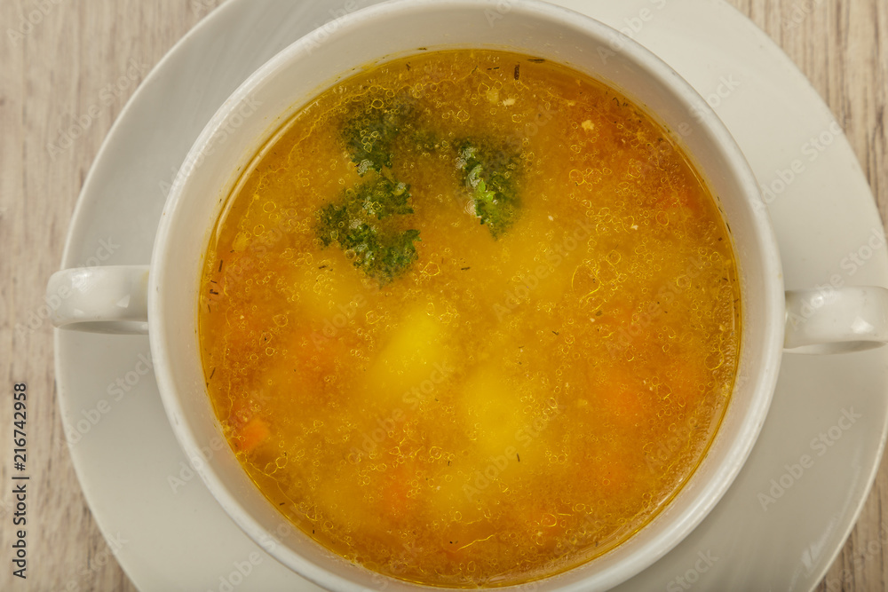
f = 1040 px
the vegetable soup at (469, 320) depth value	21 cm
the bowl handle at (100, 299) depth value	18 cm
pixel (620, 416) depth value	21 cm
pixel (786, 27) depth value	25 cm
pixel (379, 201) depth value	21 cm
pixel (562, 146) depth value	21 cm
